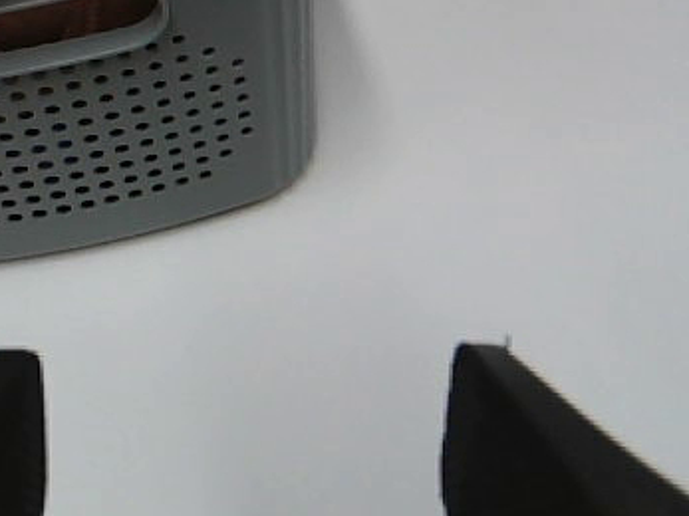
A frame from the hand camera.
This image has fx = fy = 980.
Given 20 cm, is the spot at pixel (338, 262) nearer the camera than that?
Nope

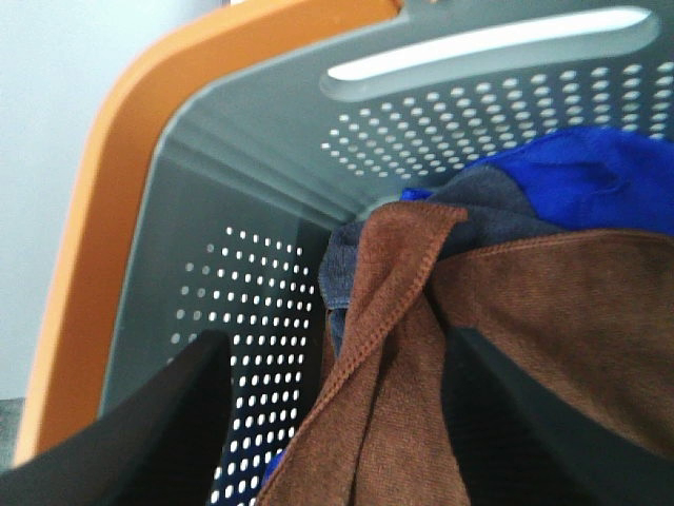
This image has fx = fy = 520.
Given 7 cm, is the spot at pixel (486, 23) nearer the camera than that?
Nope

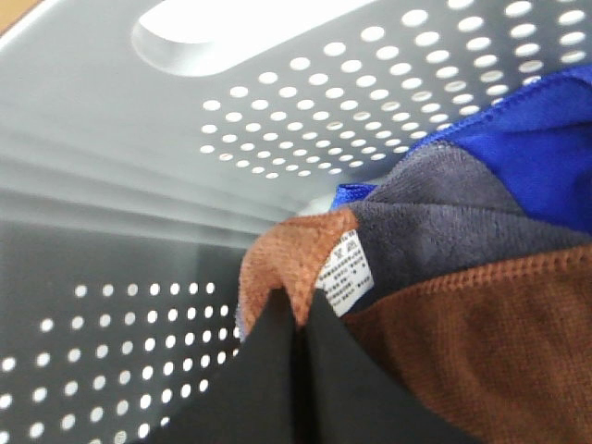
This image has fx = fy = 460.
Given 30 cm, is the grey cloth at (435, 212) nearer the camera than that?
Yep

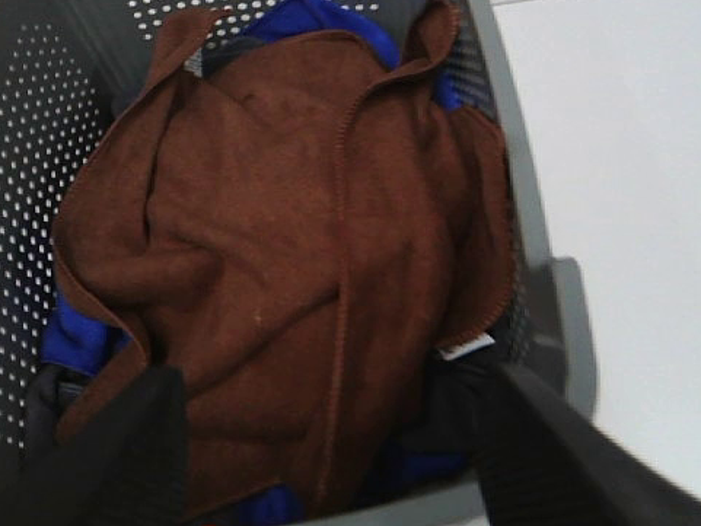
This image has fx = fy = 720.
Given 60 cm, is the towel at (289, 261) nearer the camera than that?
Yep

